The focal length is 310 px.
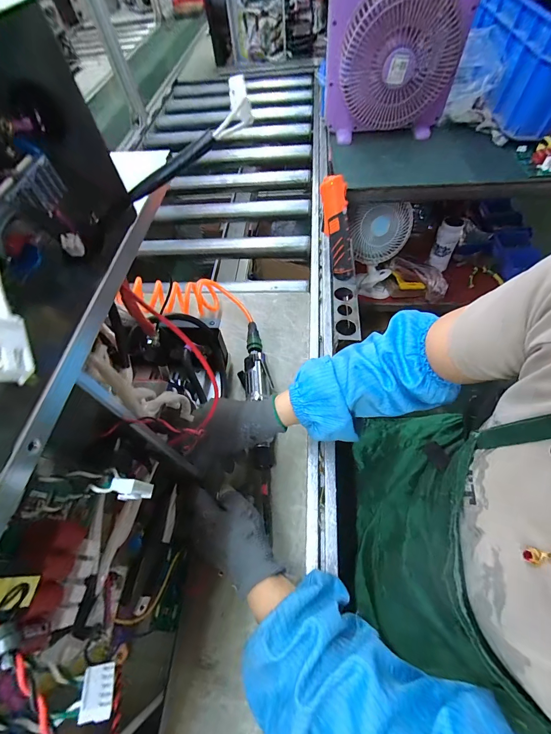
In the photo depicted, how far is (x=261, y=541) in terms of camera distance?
32.5 cm

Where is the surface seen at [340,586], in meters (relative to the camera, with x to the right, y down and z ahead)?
(0.066, 0.222, 0.312)

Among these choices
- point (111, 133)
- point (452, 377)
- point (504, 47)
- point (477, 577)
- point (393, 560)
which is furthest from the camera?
point (111, 133)

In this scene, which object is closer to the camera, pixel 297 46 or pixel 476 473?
pixel 476 473

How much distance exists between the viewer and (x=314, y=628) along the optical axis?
26.2 centimetres

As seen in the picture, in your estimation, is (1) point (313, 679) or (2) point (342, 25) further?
(2) point (342, 25)

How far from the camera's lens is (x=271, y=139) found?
3.432 ft

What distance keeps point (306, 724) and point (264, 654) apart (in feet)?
0.162

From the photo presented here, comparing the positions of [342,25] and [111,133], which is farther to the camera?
[111,133]

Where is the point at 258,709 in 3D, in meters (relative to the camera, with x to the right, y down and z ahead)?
(-0.015, 0.304, 0.275)

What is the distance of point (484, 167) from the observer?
2.411 feet

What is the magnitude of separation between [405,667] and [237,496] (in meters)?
0.214

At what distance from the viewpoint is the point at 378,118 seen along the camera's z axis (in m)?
0.791

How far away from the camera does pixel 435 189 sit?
74.6 cm

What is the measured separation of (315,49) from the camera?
120.3 cm

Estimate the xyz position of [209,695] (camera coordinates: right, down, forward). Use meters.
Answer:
(-0.071, 0.349, 0.328)

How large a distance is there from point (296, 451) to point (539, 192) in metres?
0.858

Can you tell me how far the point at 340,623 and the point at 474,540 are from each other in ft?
0.446

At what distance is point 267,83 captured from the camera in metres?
1.233

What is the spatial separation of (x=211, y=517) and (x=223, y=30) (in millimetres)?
1659

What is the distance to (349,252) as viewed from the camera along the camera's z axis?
0.646 meters

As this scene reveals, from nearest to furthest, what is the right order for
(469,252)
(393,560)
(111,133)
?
(393,560) → (469,252) → (111,133)

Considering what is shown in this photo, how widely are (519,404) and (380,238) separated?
0.809 m
